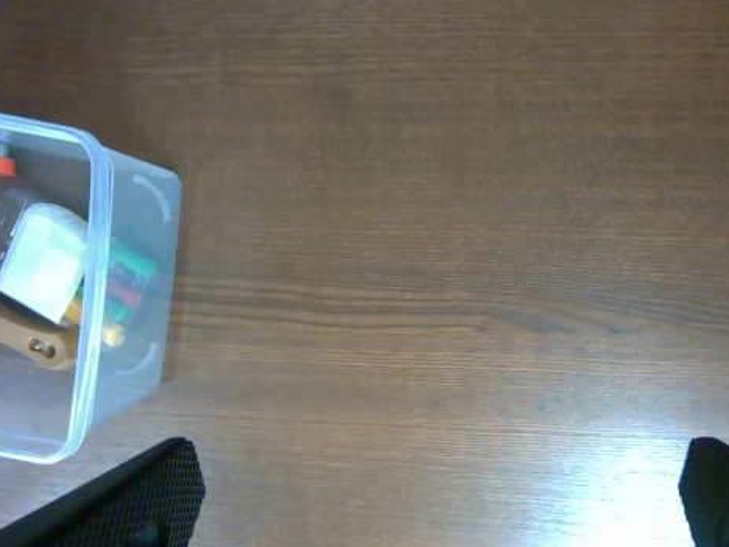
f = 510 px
> Measure the sideways offset of the container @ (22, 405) from the jaws.
A. 316 mm right
B. 316 mm left
B. 316 mm left
> How much farther forward along the tool axis is the container than the fingertips?
A. 233 mm
B. 125 mm
A. 233 mm
